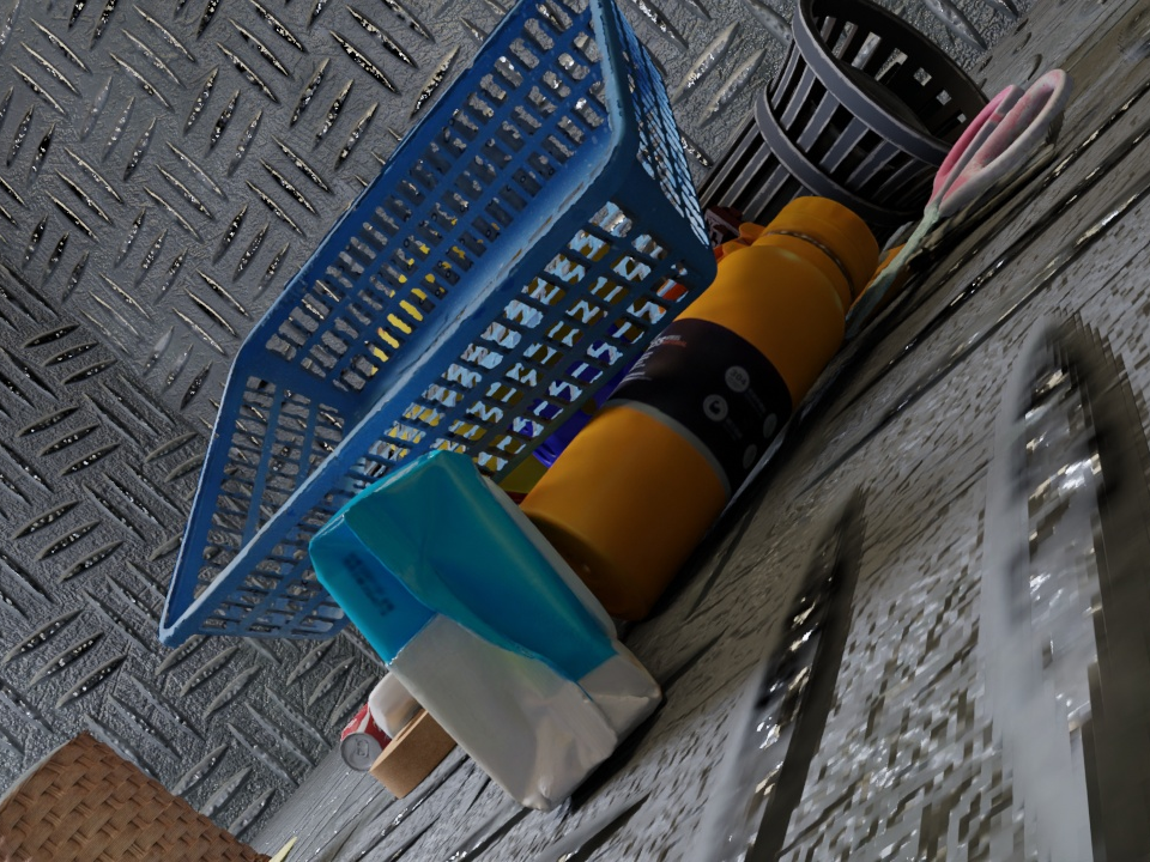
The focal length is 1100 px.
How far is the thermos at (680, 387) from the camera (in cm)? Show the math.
Edges: (864, 221), (573, 571)
Actual span across the view ~ 22.2 cm
Apparent span = sqrt((864 - 573)**2 + (571 - 221)**2) = 455 px
Distance = focal length * actual span / apparent span = 1100 * 22.2 / 455 = 53.7 cm
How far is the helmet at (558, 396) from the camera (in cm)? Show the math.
Edges: (602, 236), (395, 459)
Actual span across the view ~ 21.8 cm
Apparent span = sqrt((602 - 395)**2 + (459 - 236)**2) = 304 px
Distance = focal length * actual span / apparent span = 1100 * 21.8 / 304 = 78.9 cm
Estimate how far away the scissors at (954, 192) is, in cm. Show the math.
Edges: (846, 315), (1070, 93)
Actual span across the view ~ 16.2 cm
Apparent span = sqrt((1070 - 846)**2 + (315 - 93)**2) = 315 px
Distance = focal length * actual span / apparent span = 1100 * 16.2 / 315 = 56.6 cm
